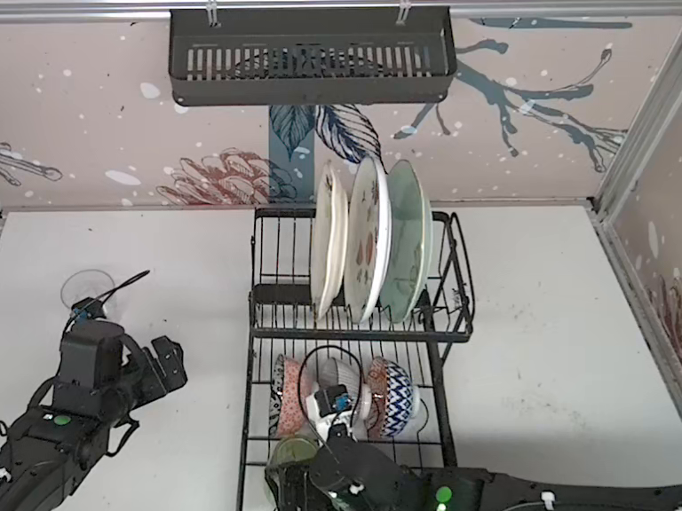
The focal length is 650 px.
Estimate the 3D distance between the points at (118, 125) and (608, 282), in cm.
90.4
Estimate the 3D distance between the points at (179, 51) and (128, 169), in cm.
32.5
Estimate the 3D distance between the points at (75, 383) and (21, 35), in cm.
62.5
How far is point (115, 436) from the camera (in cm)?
93.8
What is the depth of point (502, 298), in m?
1.092
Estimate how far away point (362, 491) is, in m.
0.579
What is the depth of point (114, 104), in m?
1.104
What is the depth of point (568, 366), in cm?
101.3
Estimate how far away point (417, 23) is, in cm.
94.9
